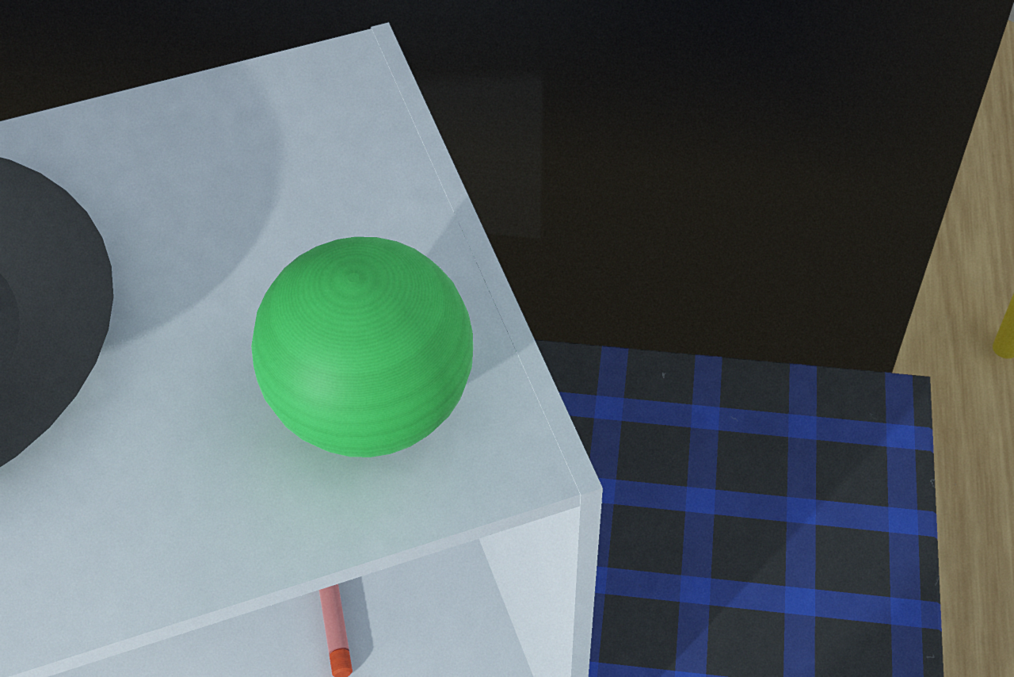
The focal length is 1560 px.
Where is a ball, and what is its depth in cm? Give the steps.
Location: (362, 346)
Endpoints: (278, 416), (447, 276)
Size in pixels = √((447 − 278)² + (416 − 276)²) = 219 px
Real size ≈ 6.4 cm
Distance = focal length × real size ÷ size in pixels = 1560 × 6.4 ÷ 219 = 45.6 cm
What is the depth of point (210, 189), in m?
0.56
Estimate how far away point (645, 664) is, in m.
0.69
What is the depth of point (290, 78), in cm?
58.7
